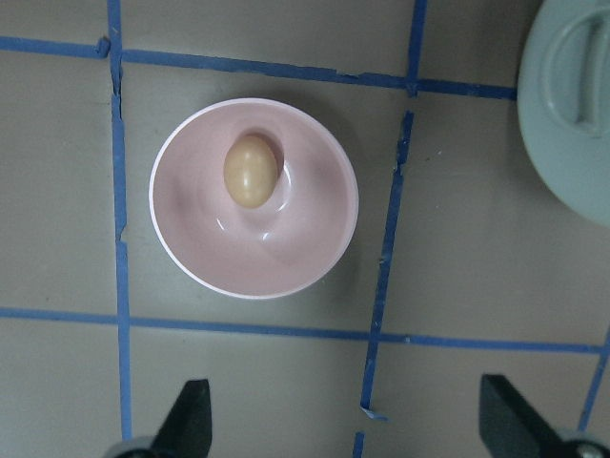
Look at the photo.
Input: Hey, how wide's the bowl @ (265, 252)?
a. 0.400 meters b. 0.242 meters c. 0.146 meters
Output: c
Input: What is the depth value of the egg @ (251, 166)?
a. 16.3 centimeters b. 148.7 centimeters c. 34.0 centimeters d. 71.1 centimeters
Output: c
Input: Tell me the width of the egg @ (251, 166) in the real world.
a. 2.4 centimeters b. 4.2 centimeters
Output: b
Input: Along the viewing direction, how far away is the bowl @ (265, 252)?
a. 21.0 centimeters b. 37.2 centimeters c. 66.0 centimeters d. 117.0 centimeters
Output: b
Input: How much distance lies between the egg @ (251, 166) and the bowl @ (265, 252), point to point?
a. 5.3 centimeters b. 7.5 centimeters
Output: b
